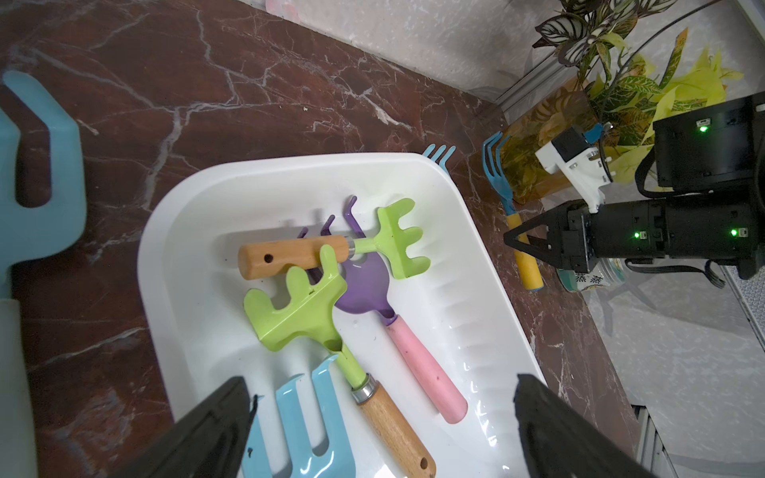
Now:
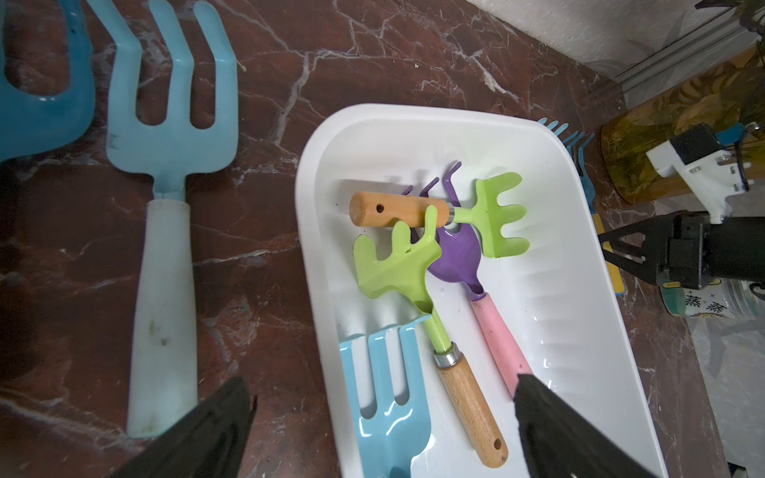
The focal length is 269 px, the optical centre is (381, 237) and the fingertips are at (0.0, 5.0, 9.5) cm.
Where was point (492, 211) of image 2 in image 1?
[397, 235]
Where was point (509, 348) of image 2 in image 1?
[426, 363]
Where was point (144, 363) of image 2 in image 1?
out of view
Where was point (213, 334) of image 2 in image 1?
[67, 446]
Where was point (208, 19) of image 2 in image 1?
[26, 87]
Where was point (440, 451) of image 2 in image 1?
out of view
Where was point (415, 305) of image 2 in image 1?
[325, 345]
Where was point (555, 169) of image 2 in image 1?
[441, 191]
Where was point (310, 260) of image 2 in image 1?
[161, 342]
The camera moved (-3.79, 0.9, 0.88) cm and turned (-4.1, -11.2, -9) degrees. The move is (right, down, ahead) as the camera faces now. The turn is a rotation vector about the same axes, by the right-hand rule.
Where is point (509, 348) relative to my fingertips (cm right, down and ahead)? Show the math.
Match in image 1: (426, 363)
Lens distortion: small
Without the rotation = (426, 363) rotated by (4.1, 11.2, 9) degrees = (460, 355)
Parallax in x = 460 - 509 = -49 px
Pixels from centre = 460 - 381 = 79 px
Depth = (focal length × move right - pixels from centre × move ahead) / parallax = (269 × (-3.79) - 79 × 0.88) / (-49) = (-1019.51 - 69.52) / (-49) = -1089.03 / (-49) = 22.2 cm
Right of the camera ≈ 10.6 cm
Down from the camera ≈ 8.7 cm
From the fingertips = (right, down, depth) - fingertips = (10.6, 8.7, 22.2) - (0.0, 5.0, 9.5) = (10.6, 3.7, 12.7) cm
Between the fingers? no
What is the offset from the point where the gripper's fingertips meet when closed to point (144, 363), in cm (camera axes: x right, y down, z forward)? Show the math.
Match in image 1: out of view, so can't triangulate
Depth ≈ 11.7 cm
Right of the camera ≈ -10.3 cm
Down from the camera ≈ 5.2 cm
From the fingertips = (right, down, depth) - fingertips = (-10.3, 5.2, 11.7) - (0.0, 5.0, 9.5) = (-10.3, 0.2, 2.2) cm
Between the fingers? no
